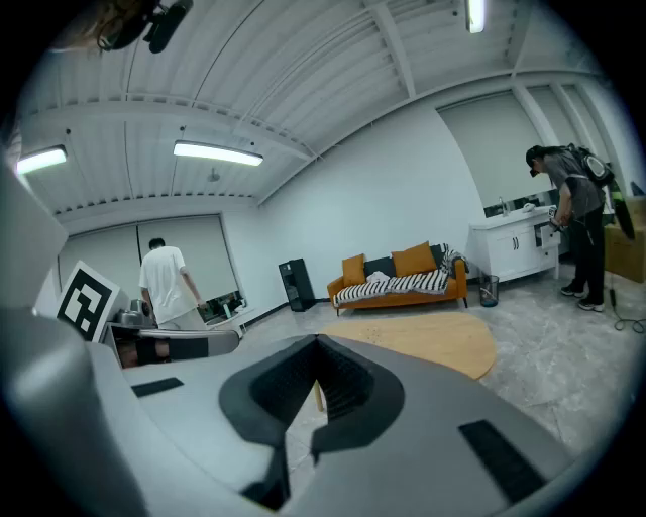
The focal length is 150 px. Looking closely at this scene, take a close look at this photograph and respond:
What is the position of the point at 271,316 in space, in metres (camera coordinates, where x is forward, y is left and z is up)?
(3.188, 1.058, -1.191)

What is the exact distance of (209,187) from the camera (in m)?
2.41

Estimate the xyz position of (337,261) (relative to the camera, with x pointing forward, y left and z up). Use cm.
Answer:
(271.1, -33.3, 2.8)

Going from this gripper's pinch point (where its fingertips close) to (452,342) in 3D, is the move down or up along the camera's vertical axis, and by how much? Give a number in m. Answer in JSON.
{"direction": "down", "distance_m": 0.289}

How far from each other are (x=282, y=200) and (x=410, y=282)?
2.94m

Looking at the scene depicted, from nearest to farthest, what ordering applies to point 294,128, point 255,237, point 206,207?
1. point 294,128
2. point 206,207
3. point 255,237

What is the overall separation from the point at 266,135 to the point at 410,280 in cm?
261.8

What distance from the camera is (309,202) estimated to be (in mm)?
2810

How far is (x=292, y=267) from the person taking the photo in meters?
2.92

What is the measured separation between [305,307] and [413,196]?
8.749 feet

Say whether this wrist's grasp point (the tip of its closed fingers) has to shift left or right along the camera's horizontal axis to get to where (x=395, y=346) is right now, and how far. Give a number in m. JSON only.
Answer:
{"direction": "right", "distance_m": 0.368}

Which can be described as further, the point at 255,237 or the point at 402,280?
the point at 255,237

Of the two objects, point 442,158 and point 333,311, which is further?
point 333,311

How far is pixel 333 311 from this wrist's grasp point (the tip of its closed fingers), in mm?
2525

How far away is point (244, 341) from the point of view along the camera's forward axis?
2.22 m

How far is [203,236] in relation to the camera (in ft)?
8.66

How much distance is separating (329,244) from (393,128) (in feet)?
7.11

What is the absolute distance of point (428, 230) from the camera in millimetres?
1793

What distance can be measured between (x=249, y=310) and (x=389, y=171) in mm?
3518

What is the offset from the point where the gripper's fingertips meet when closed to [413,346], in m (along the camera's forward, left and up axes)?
(0.469, -0.434, -0.328)

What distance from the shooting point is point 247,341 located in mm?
2204

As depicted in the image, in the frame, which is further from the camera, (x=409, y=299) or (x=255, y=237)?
(x=255, y=237)

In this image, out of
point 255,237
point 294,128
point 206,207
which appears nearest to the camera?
point 294,128

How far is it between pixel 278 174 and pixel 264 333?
3.06 metres

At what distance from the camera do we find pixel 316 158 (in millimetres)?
2516

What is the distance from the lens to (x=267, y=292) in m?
3.39

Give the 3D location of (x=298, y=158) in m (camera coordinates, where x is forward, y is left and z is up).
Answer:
(2.511, 0.387, 1.954)
